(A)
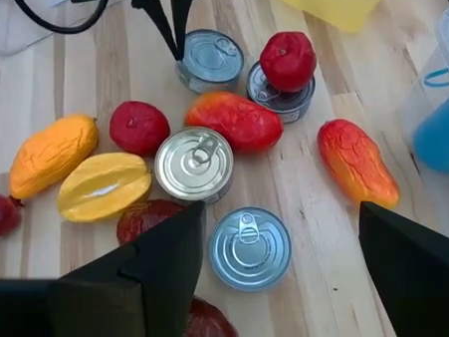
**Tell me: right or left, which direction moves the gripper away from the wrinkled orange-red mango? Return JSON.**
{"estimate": "left"}

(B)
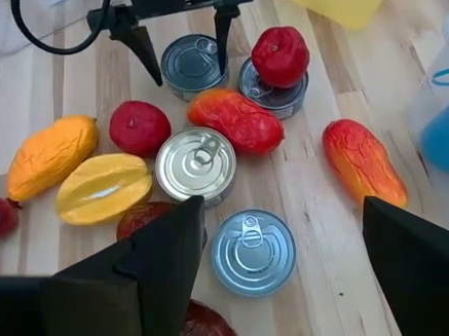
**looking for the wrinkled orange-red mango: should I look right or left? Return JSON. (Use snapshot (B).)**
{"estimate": "right"}

